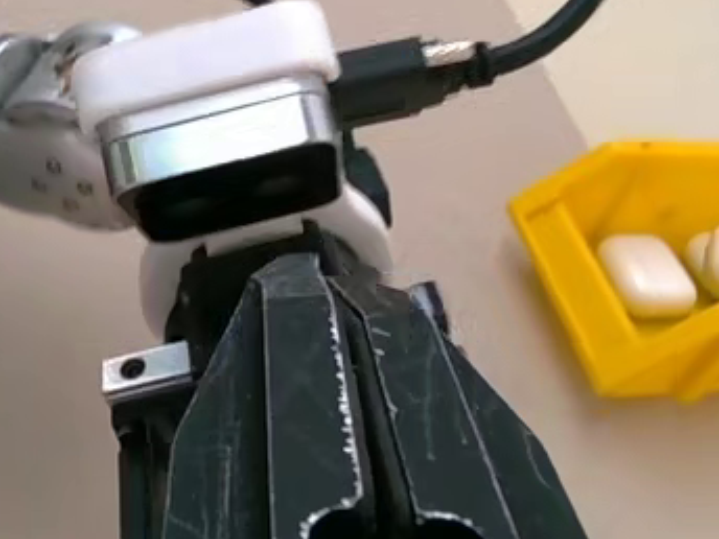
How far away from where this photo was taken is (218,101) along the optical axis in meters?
0.139

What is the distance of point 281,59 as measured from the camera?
139mm

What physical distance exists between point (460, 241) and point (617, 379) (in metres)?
0.114

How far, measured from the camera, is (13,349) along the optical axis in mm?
339

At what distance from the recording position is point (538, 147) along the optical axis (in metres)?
0.522

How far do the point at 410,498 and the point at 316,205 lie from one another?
4.22 inches

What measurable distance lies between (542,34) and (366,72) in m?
0.040

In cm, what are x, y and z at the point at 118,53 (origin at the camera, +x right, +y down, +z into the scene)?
(-4.1, -3.7, 13.7)

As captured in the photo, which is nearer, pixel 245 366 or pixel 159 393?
pixel 245 366

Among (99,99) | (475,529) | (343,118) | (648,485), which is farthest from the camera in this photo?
(648,485)

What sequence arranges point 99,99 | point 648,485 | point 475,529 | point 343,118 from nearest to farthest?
point 475,529 → point 99,99 → point 343,118 → point 648,485

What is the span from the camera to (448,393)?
70 millimetres

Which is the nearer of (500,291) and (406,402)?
(406,402)

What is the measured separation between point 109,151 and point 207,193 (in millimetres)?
19

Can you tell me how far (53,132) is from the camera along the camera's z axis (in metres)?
0.246

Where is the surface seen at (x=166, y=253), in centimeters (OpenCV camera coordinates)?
(-4.2, -0.3, 17.6)

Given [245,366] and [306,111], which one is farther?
[306,111]

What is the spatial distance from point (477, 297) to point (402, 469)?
14.40 inches

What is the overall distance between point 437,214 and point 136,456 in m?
0.317

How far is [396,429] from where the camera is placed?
0.216ft

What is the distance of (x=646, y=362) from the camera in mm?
368

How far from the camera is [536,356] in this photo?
40.9 cm

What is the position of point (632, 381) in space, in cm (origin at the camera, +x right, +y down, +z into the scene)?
(11.8, 4.9, 37.6)
